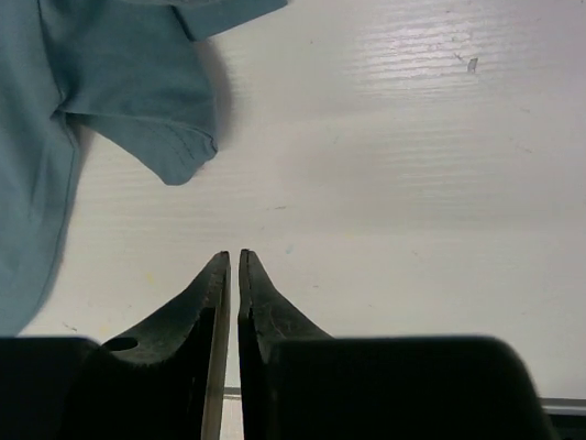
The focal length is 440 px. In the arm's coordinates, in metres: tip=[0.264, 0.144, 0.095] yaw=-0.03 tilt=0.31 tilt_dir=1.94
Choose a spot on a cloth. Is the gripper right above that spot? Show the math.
Cloth: pixel (26, 35)
Going straight down, the gripper lands at: (257, 164)
Offset right in the picture ≈ -0.088 m
Offset up in the picture ≈ 0.061 m
Picture right, in the arm's axes = (cos(yaw), sin(yaw)) = (cos(-0.03), sin(-0.03)) = (1.000, -0.030)
Picture up, in the arm's axes = (-sin(yaw), cos(yaw)) = (0.030, 1.000)
Move = offset right × picture right + offset up × picture up = -0.088 × (1.000, -0.030) + 0.061 × (0.030, 1.000) = (-0.086, 0.064) m
New position = tip + move = (0.264, 0.144) + (-0.086, 0.064) = (0.178, 0.208) m
Distance to move = √((-0.086)² + 0.064²) = 0.107 m
Lined up (within 0.02 m)? 0.107 ≥ 0.02, so no
